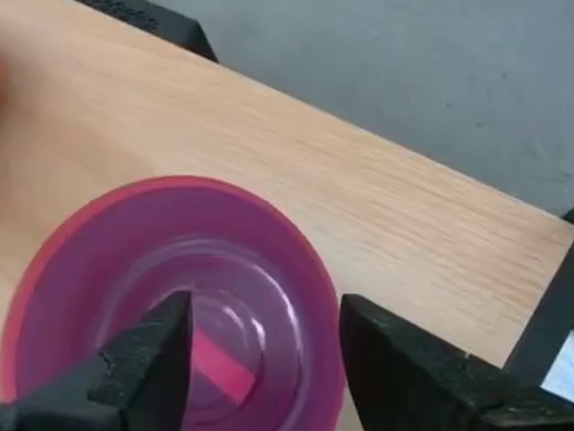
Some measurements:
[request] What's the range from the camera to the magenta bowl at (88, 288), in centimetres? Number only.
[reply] 17.6
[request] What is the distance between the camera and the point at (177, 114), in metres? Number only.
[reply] 0.247
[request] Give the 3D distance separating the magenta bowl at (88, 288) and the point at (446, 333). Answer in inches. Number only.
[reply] 5.6
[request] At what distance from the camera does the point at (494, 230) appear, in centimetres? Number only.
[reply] 20.5
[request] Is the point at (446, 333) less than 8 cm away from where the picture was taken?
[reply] No
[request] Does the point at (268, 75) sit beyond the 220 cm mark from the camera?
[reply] No
